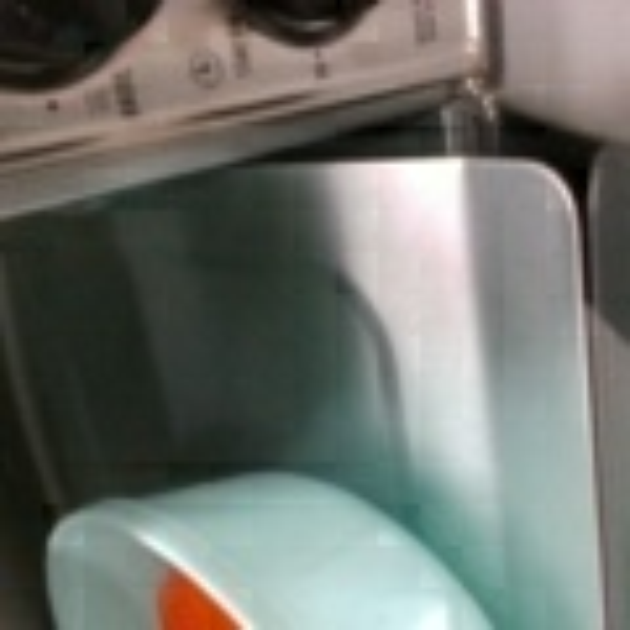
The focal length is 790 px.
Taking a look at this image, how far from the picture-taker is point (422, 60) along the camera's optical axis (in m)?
0.182

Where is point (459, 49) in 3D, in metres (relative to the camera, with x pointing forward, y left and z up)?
(0.188, -0.028, 0.068)

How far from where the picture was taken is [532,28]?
197mm

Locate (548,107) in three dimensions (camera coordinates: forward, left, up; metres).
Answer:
(0.199, -0.052, 0.058)

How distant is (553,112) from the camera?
0.198 meters

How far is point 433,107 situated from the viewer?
191 millimetres

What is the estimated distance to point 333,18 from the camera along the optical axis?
0.539ft

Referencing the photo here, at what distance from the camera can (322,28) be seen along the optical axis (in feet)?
0.537

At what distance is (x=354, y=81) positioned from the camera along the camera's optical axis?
0.173 meters

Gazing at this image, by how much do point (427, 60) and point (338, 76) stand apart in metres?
0.026

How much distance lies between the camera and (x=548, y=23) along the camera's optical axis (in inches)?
7.71

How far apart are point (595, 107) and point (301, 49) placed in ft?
0.242

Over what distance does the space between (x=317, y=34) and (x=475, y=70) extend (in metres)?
0.049

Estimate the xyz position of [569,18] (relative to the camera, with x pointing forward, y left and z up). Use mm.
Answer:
(193, -55, 77)

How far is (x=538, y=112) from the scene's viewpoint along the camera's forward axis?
0.201 metres
